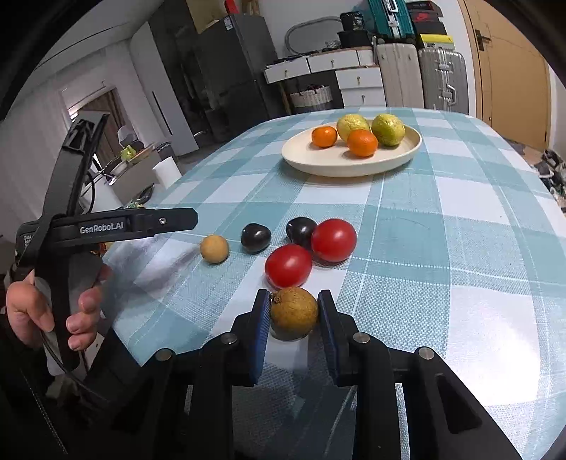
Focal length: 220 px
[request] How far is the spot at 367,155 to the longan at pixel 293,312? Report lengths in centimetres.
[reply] about 23.0 cm
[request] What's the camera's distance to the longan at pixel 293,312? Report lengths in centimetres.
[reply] about 10.5 cm
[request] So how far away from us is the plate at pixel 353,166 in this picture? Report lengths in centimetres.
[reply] about 20.5 cm
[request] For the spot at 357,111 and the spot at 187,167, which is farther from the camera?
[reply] the spot at 187,167
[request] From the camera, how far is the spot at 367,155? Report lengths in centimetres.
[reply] about 25.1 cm
